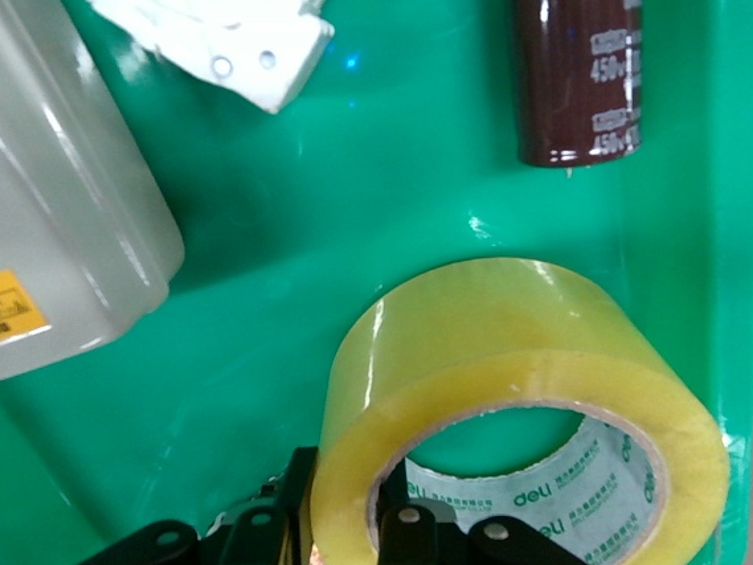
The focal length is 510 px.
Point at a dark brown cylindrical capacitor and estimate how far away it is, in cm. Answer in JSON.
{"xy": [578, 60], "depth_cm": 10.7}
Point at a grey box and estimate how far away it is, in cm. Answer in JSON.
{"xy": [35, 225], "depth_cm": 9.8}
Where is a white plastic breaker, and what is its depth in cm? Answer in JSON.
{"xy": [225, 21], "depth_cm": 9.7}
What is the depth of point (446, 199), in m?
0.148
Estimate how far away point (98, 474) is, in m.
0.190
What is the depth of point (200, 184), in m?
0.144
